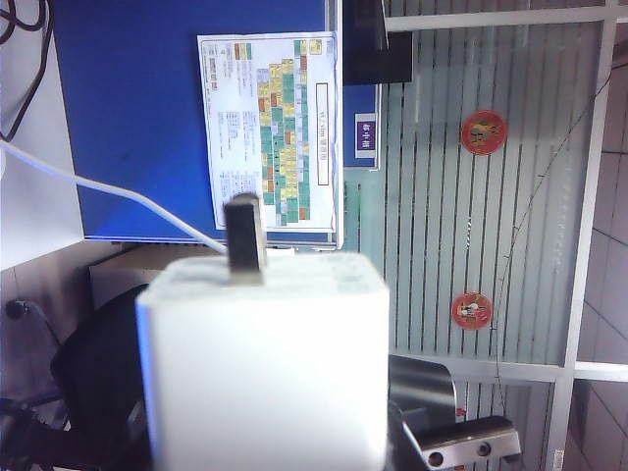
Along the camera's optical axis, how much farther is the spot at (526, 35) than the spot at (20, 187)?
=> approximately 93 cm
72 cm: is the spot at (430, 266) farther than that from the camera? (Y/N)
=> Y
Is it more than 77 cm from the camera to the spot at (401, 16)? (Y/N)
=> Y
Check: the spot at (22, 96) nearer than 140 cm to camera? (Y/N)
=> Y
Depth estimate for the spot at (411, 325), please.
=> approximately 170 cm
